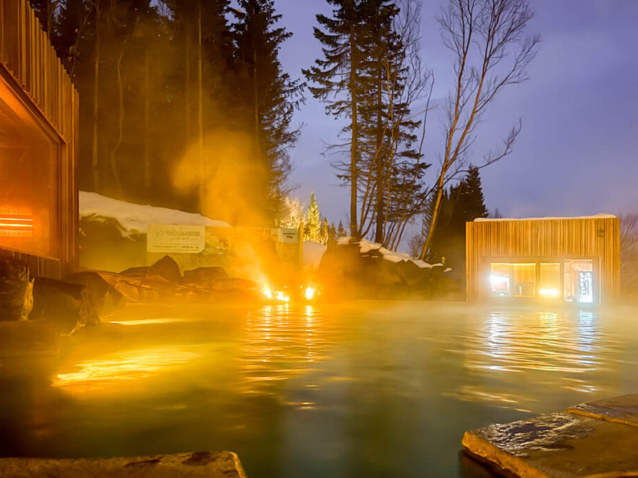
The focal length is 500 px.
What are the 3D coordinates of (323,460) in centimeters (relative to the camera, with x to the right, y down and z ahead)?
(2, 122, 273)

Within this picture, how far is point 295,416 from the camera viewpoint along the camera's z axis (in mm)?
3507

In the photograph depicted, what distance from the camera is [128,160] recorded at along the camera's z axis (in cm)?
2925

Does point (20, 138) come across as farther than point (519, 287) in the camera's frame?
No

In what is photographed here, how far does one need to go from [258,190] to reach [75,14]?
1370cm

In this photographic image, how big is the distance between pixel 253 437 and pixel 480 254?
18790 millimetres

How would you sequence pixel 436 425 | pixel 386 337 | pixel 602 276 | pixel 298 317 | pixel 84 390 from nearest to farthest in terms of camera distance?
pixel 436 425 → pixel 84 390 → pixel 386 337 → pixel 298 317 → pixel 602 276

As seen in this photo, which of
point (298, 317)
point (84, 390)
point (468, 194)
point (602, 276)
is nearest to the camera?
point (84, 390)

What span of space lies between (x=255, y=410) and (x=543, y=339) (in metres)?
5.96

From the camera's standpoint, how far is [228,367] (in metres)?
5.33

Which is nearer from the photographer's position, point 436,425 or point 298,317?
point 436,425

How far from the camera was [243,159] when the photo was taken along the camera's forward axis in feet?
99.1

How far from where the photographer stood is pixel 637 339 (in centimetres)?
814

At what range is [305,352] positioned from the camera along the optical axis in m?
6.39

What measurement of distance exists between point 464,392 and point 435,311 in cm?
1009

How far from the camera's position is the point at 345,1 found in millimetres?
23637

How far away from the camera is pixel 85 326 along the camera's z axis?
8.37 meters

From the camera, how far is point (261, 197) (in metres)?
31.6

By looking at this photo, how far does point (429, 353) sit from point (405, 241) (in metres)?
47.3

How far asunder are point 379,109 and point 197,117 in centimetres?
1116

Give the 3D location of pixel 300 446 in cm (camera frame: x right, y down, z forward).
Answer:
(-11, 123, 293)

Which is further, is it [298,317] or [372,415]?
[298,317]

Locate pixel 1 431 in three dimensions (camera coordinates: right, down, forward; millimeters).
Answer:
(-1980, 1199, 3126)
